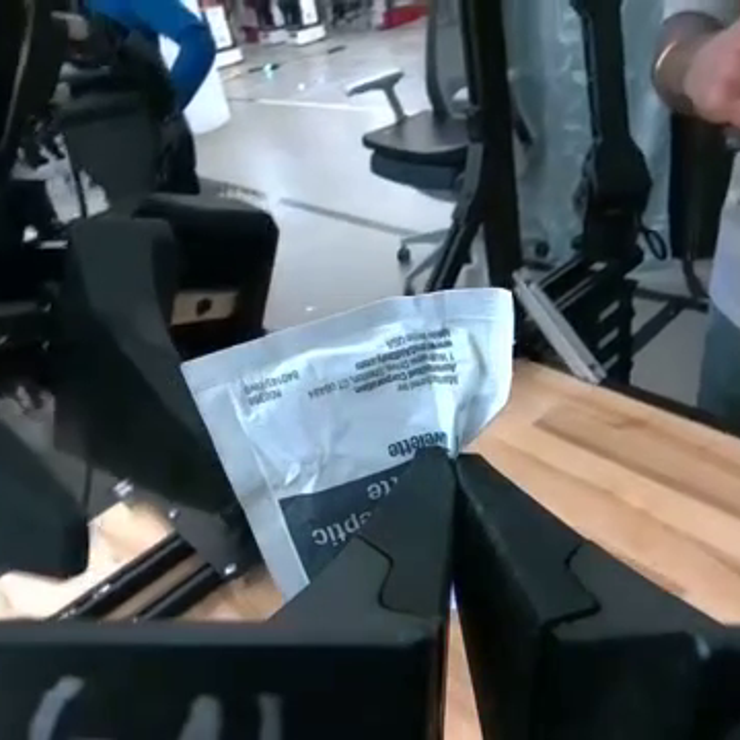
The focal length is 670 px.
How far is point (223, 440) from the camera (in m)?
0.109
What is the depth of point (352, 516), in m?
0.105
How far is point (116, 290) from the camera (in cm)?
15.1
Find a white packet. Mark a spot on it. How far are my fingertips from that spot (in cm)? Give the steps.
Where the fingertips would meet: at (463, 492), depth ≈ 11.0 cm
White packet: at (362, 387), depth ≈ 10.6 cm
Forward = object depth - fingertip depth = 10.6 - 11.0 = -0.4 cm
Right of the fingertips ≈ -1.6 cm
Down from the fingertips ≈ -1.7 cm
Total distance = √(forward² + right² + down²) = √((-0.4)² + (-1.6)² + (-1.7)²) = 2.4 cm
